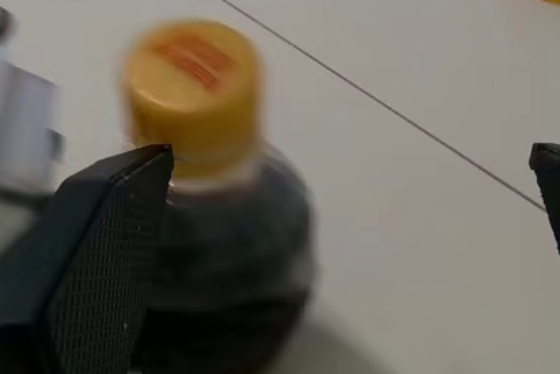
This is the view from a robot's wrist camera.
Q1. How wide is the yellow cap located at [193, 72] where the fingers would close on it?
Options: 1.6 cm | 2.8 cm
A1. 2.8 cm

